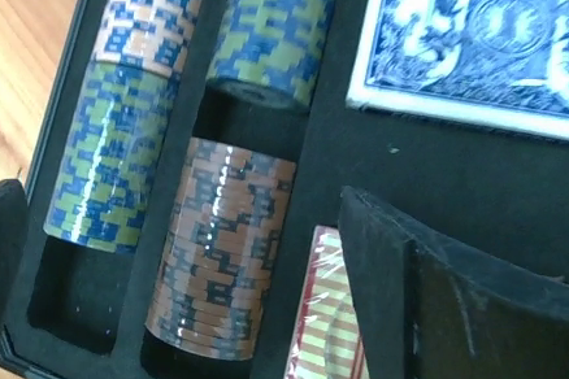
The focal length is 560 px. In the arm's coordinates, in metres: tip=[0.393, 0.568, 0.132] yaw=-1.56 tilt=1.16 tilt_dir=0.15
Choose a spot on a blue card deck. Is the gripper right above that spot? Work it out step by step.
Blue card deck: pixel (528, 24)
Spot straight below the gripper: (221, 209)
Error right in the picture ≈ 0.098 m
Error up in the picture ≈ 0.053 m
Picture right, in the arm's axes = (cos(yaw), sin(yaw)) = (cos(-1.56), sin(-1.56)) = (0.011, -1.000)
Picture up, in the arm's axes = (-sin(yaw), cos(yaw)) = (1.000, 0.011)
Move = error right × picture right + error up × picture up = 0.098 × (0.011, -1.000) + 0.053 × (1.000, 0.011) = (0.054, -0.097) m
Target = tip + move = (0.393, 0.568) + (0.054, -0.097) = (0.447, 0.471) m
Length of the move = √(0.054² + (-0.097)²) = 0.111 m
Lined up (within 0.02 m)? 0.111 ≥ 0.02, so no
